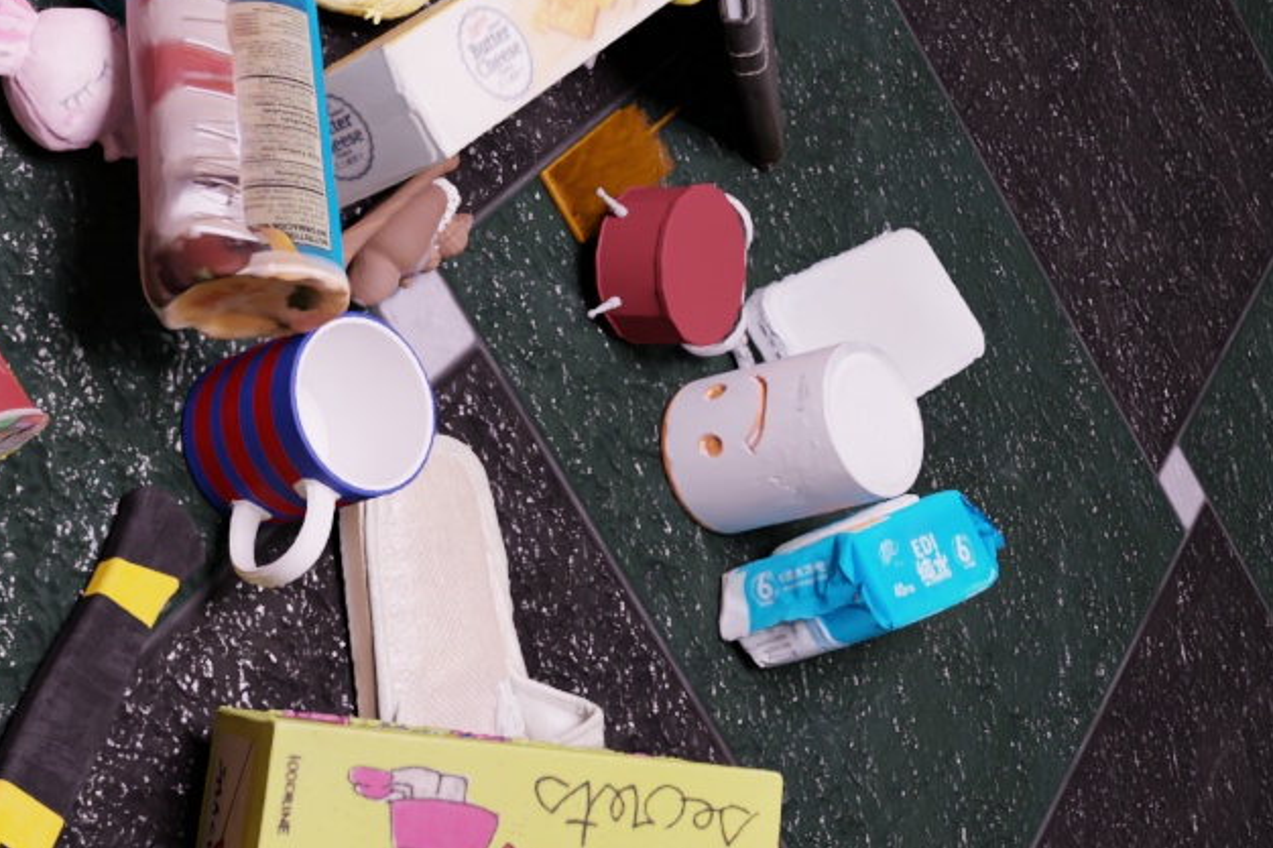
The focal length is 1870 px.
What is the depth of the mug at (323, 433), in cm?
75.8
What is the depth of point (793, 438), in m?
0.911
